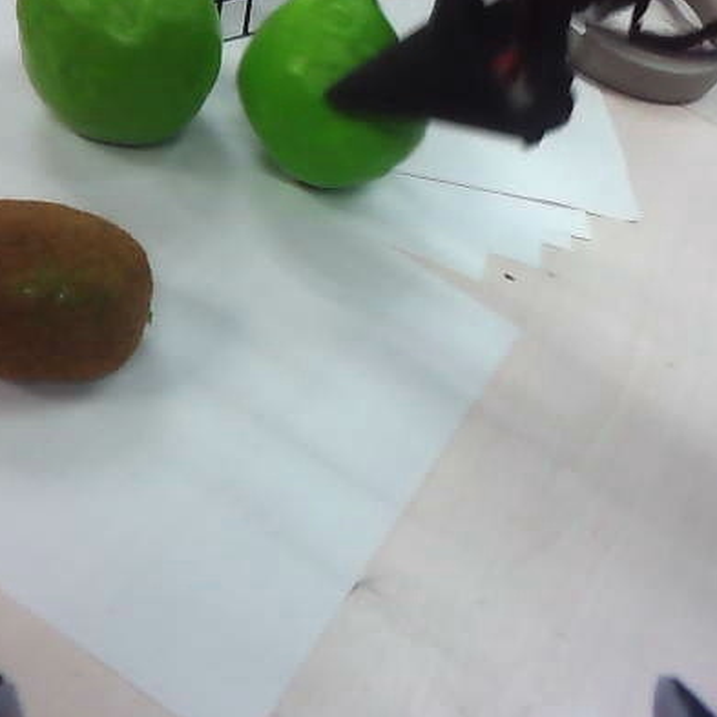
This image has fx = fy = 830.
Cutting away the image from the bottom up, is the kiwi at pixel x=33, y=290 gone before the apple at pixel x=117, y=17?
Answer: yes
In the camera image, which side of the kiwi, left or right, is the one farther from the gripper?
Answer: left
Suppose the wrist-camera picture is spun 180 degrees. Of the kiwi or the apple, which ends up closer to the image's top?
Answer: the kiwi
